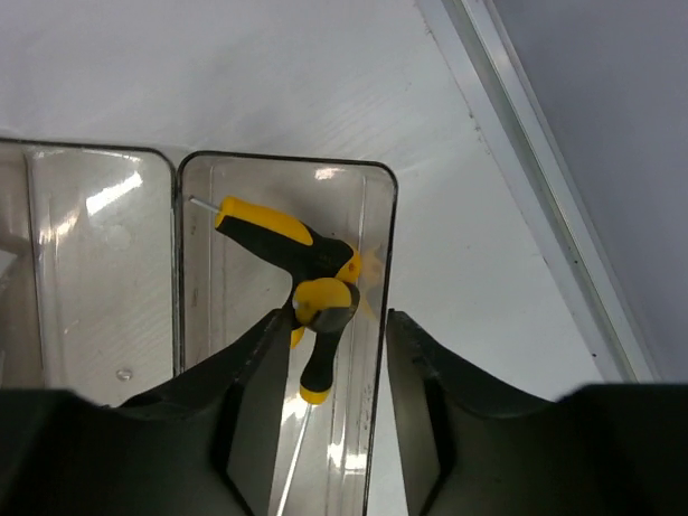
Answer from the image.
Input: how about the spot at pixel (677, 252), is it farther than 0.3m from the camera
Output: No.
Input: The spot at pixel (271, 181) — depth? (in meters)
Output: 0.211m.
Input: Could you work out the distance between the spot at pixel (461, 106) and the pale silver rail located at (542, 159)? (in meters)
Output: 0.054m.
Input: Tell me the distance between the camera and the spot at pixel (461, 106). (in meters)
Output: 0.216m.
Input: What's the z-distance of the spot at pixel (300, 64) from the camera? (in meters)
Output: 0.201m.
